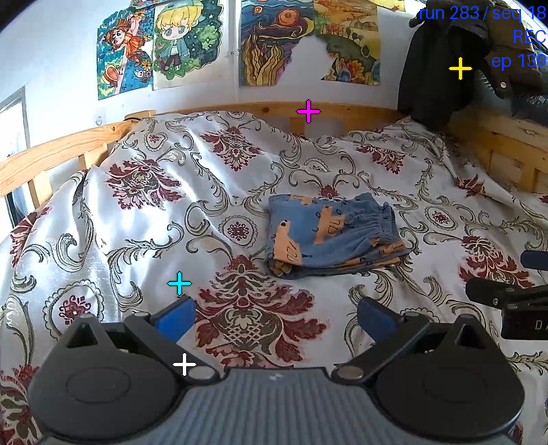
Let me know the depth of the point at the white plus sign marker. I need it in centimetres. 6.3cm
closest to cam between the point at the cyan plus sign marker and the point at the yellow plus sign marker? the point at the cyan plus sign marker
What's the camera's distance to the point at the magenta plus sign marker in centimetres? 76.4cm
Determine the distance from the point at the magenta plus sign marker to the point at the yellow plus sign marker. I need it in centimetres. 51.5cm
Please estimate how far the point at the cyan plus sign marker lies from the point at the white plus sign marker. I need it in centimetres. 24.3cm
